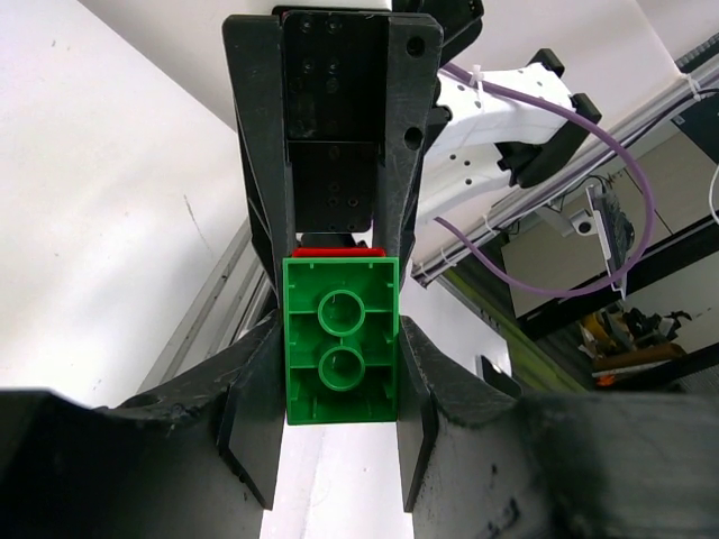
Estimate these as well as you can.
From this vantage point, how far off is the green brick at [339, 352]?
5.1 inches
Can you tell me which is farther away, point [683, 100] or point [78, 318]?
point [683, 100]
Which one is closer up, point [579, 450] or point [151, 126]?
point [579, 450]
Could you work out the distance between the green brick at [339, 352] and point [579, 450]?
4.0 inches
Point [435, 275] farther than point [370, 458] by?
13.6 inches
